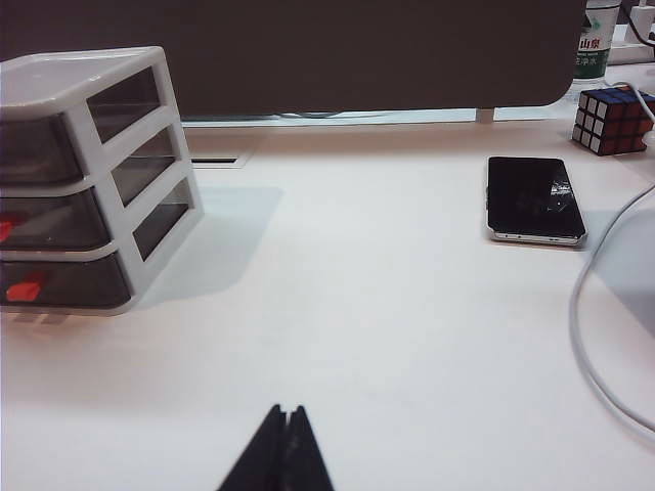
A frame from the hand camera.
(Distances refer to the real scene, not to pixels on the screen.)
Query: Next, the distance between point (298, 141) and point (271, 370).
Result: 410mm.
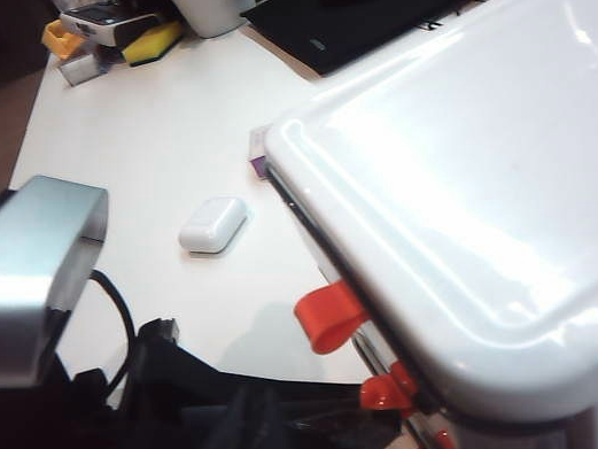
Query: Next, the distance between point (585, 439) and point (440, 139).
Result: 77mm.
